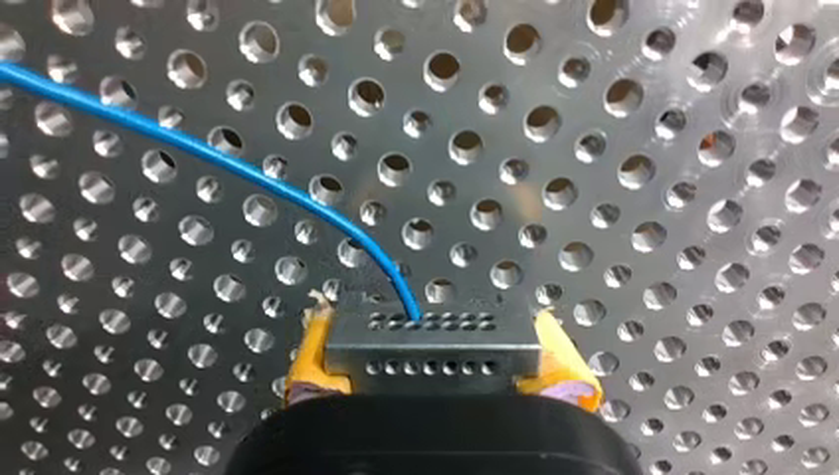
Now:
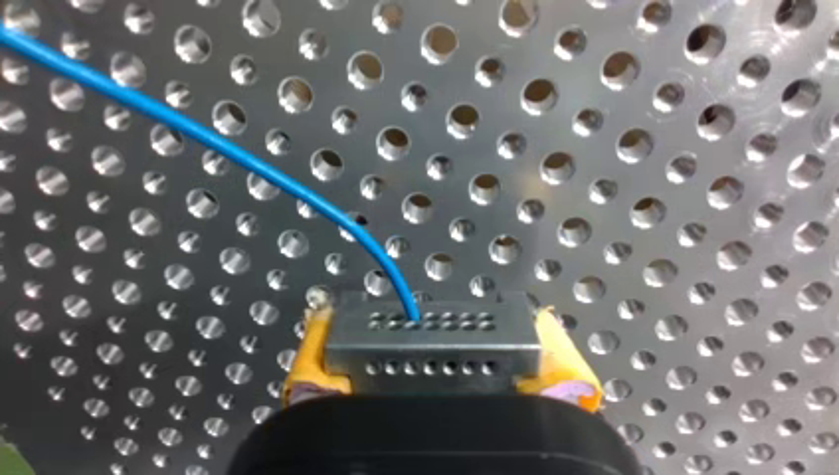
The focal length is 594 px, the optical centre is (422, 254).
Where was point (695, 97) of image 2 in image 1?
[696, 124]
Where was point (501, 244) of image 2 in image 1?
[502, 268]
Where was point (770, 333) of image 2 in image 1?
[766, 353]
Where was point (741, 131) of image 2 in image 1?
[740, 157]
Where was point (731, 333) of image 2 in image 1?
[728, 353]
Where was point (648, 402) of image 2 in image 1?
[645, 422]
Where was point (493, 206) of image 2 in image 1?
[495, 231]
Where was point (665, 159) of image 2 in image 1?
[667, 184]
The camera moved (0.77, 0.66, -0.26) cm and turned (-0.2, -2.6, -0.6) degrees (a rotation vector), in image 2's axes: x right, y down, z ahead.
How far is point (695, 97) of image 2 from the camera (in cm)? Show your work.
In image 1: (696, 124)
Lens distortion: small
Corrected for the turn = (696, 124) rotated by (0.2, 2.6, 0.6) degrees = (731, 122)
Parallax in x = 731 - 695 = 36 px
Pixels from centre = 731 - 422 = 309 px
Depth = (focal length × move right - pixels from centre × move ahead) / parallax = (594 × 0.77 - 309 × (-0.26)) / 36 = (457.38 - (-80.34)) / 36 = 537.72 / 36 = 14.9 cm
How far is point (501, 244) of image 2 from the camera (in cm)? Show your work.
In image 1: (502, 268)
Lens distortion: small
Corrected for the turn = (502, 268) rotated by (0.2, 2.6, 0.6) degrees = (529, 267)
Parallax in x = 529 - 501 = 28 px
Pixels from centre = 529 - 422 = 107 px
Depth = (focal length × move right - pixels from centre × move ahead) / parallax = (594 × 0.77 - 107 × (-0.26)) / 28 = (457.38 - (-27.82)) / 28 = 485.2 / 28 = 17.3 cm
